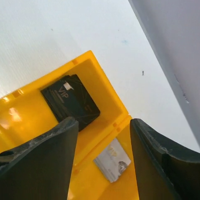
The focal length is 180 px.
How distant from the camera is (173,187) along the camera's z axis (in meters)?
0.06

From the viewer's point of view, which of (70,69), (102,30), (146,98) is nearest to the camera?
(70,69)

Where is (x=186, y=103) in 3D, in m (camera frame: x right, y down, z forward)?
(0.249, 0.011, 0.505)

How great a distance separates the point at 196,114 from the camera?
507 mm

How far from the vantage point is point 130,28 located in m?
0.42

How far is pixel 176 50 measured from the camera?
453 millimetres

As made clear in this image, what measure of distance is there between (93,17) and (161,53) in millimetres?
210

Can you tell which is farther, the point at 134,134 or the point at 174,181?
the point at 134,134

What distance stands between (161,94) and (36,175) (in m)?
0.43

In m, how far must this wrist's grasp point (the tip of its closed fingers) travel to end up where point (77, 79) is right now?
0.17

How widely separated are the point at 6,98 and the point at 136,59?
303 mm

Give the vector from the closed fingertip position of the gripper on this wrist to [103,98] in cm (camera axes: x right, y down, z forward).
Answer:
(0.3, -2.0, 14.3)

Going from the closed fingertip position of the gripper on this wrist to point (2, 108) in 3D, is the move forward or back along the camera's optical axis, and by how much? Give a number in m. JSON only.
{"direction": "forward", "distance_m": 0.058}

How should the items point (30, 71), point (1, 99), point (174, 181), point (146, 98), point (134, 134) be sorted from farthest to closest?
point (146, 98) → point (30, 71) → point (1, 99) → point (134, 134) → point (174, 181)

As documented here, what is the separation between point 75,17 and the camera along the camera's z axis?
1.139 ft

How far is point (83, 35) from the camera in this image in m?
0.35

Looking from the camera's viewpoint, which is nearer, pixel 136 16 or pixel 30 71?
pixel 30 71

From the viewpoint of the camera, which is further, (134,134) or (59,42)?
(59,42)

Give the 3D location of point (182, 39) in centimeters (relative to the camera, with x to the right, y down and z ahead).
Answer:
(20.1, -14.6, 42.6)

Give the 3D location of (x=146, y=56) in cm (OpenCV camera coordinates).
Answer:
(11.5, -10.7, 43.9)

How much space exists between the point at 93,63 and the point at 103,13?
182 mm

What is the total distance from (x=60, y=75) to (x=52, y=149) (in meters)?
0.16

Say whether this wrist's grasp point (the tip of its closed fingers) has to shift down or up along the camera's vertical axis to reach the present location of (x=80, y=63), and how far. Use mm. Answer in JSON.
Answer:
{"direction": "up", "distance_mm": 69}

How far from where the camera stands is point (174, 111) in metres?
0.47

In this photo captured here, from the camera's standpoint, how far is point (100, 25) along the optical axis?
376mm

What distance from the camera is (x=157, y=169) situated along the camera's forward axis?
77 mm

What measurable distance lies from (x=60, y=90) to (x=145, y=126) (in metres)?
0.20
